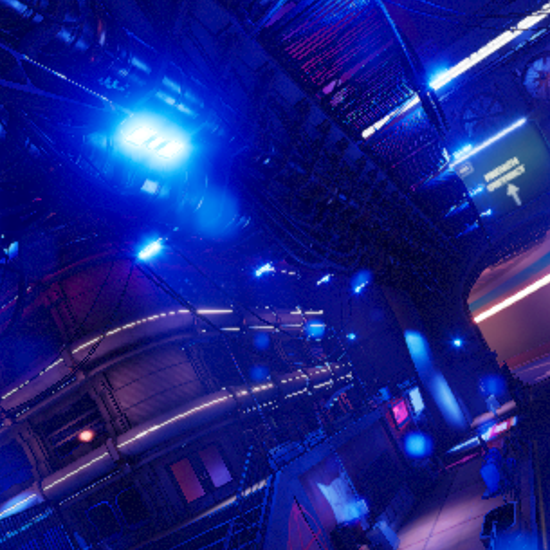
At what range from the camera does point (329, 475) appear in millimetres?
20680

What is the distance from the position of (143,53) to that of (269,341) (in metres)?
29.6

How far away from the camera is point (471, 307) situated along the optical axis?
250 ft

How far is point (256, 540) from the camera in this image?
1517cm

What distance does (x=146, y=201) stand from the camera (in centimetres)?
1116

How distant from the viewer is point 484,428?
36.4 metres

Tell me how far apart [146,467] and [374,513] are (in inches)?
420

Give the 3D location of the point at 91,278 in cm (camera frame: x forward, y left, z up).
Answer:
(2883, 833, -47)

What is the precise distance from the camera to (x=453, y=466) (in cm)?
2955

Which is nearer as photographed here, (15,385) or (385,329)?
(15,385)

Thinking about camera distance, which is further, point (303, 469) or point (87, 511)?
point (87, 511)

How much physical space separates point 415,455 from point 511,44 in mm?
32327

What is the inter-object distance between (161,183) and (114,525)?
22.0 m

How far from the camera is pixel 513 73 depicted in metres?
46.9

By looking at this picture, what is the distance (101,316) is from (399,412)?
16.2 meters

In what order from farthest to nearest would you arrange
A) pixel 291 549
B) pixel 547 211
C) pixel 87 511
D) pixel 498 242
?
pixel 498 242, pixel 547 211, pixel 87 511, pixel 291 549

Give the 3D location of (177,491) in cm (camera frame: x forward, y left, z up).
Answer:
(2628, 445, -1011)

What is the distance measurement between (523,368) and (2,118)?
6660cm

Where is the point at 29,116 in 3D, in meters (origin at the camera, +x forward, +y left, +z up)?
(7.93, 2.86, 1.79)

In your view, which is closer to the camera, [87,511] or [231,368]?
[87,511]

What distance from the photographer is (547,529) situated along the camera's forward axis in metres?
14.2

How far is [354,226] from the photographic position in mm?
21913

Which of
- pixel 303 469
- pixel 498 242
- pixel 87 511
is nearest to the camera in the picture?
pixel 303 469
